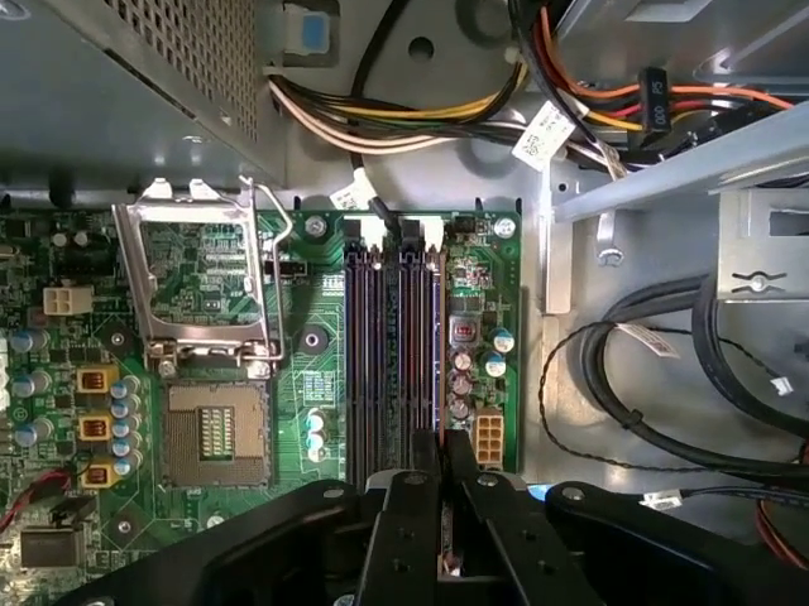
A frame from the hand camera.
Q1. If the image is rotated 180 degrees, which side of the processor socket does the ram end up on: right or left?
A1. left

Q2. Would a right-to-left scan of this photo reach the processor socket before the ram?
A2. no

